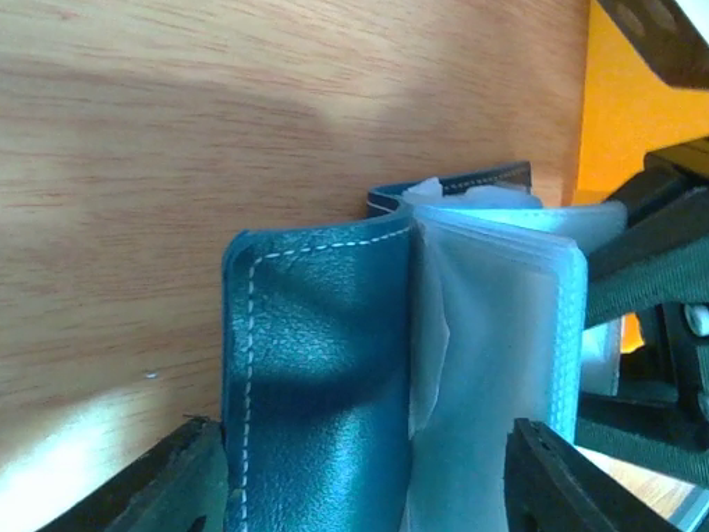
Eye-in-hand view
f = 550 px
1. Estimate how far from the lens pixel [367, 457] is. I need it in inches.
4.5in
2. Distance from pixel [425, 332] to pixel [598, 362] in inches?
1.9in
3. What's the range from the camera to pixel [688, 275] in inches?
4.0in
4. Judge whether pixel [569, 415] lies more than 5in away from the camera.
No
